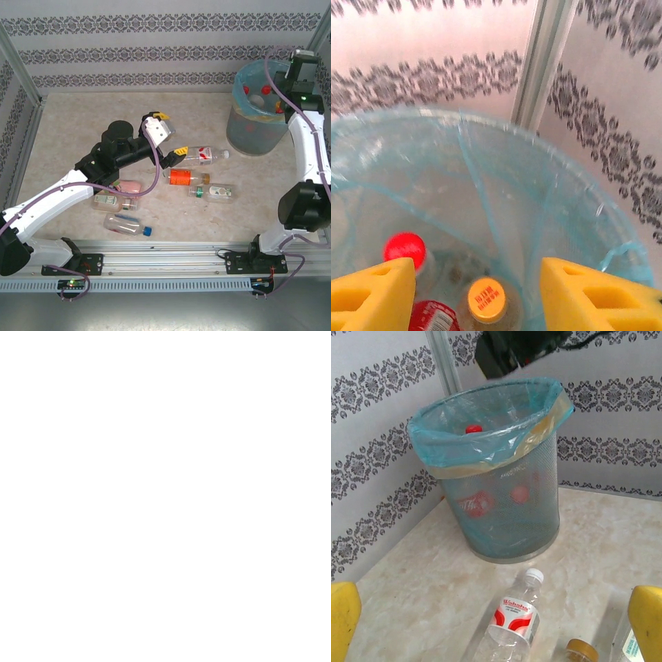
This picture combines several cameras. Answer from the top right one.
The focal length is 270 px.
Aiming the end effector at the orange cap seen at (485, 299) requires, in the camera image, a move down.
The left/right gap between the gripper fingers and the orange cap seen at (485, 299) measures 6 mm to the right.
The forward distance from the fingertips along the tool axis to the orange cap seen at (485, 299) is 74 mm.
